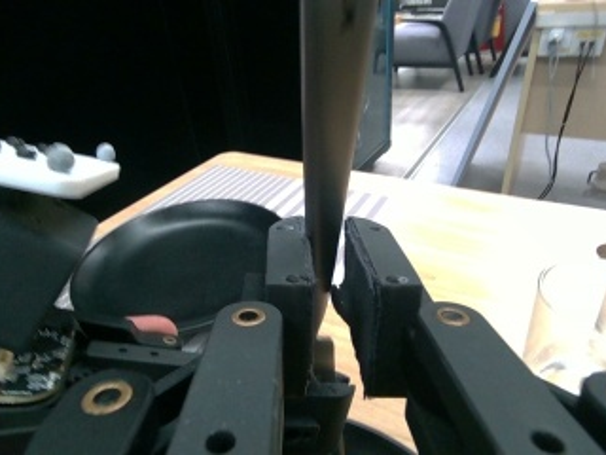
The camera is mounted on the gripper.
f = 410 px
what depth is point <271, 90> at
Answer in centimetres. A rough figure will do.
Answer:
~150cm
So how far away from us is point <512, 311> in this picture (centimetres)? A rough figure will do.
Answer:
~34cm
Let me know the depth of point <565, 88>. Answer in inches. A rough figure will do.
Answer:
~53in
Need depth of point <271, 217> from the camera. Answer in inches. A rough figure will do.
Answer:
~17in
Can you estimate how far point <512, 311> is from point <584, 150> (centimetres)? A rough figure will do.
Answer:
~222cm
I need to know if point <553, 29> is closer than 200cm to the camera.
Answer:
yes
